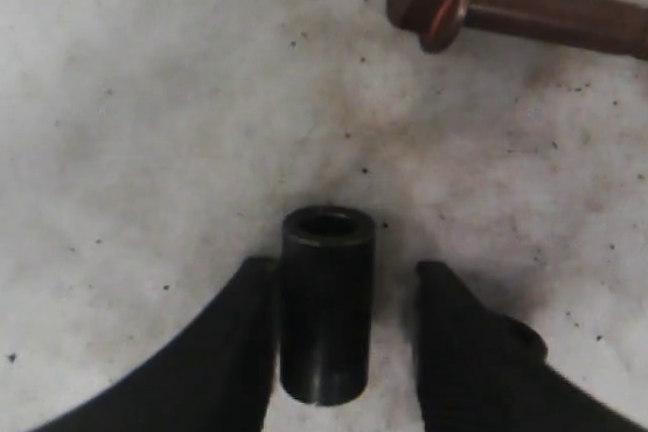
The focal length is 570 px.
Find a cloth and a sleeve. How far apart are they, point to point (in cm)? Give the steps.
Cloth: at (137, 115), depth ≈ 10.7 cm
Sleeve: at (326, 302), depth ≈ 10.1 cm
Gap across the image ≈ 4.8 cm
Depth gap = 10.7 - 10.1 = 0.6 cm
Distance = √(gap across the image² + depth gap²) = √(4.8² + 0.6²) = 4.8 cm
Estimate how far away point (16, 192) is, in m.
0.11
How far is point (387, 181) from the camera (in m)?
0.12
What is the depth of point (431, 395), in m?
0.12
